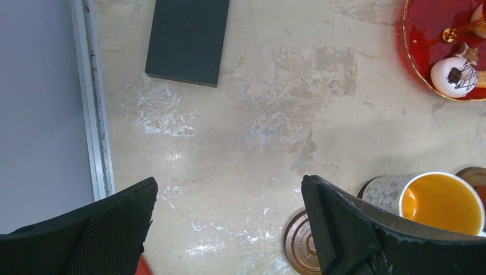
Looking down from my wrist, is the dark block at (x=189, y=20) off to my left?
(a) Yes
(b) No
a

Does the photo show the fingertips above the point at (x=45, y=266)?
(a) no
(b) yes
b

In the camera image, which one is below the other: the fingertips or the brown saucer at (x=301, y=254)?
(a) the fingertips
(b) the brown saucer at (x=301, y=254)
b

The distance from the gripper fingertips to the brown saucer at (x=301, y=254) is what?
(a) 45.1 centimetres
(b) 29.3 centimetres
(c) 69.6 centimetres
b

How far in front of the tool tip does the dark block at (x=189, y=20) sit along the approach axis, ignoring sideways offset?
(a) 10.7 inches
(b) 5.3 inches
a

